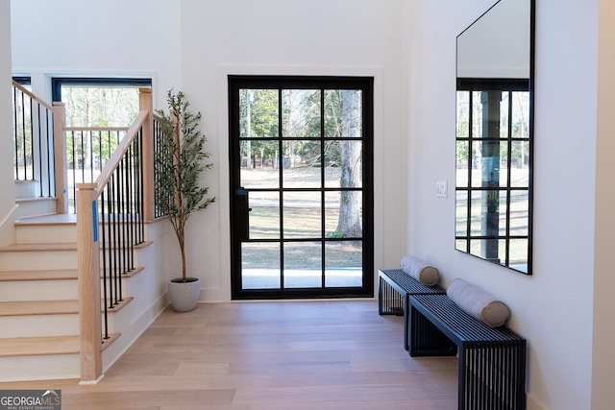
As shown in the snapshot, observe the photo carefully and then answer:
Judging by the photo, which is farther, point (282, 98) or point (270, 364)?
point (282, 98)

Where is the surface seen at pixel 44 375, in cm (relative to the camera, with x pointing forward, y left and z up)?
(250, 161, -105)

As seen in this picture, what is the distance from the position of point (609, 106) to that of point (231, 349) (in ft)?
8.72

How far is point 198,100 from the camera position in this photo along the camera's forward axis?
4.11 m

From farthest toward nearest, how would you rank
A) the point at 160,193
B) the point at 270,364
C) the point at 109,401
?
the point at 160,193 > the point at 270,364 > the point at 109,401

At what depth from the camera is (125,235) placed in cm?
332

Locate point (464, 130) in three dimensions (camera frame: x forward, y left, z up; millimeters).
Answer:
(2768, -1064, 507)

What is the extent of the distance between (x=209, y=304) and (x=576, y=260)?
330 cm

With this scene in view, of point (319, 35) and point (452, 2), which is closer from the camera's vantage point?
point (452, 2)

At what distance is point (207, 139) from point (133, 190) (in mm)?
1023

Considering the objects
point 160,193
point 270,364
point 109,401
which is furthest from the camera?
point 160,193

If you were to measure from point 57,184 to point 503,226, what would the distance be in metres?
4.33

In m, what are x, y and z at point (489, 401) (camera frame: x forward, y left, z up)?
(2.07, -0.92, -1.00)

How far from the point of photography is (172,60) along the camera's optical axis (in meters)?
4.54

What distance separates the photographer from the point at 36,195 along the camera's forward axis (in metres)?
4.32

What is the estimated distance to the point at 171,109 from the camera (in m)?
4.11

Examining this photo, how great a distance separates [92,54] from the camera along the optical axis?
448 cm

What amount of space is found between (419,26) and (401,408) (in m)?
3.16

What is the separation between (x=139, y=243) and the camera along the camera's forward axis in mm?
3393

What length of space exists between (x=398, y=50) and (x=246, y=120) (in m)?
1.73

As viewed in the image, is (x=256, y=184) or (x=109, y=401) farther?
(x=256, y=184)

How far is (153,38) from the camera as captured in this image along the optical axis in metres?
4.50

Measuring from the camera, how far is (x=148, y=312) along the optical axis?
3.54 m
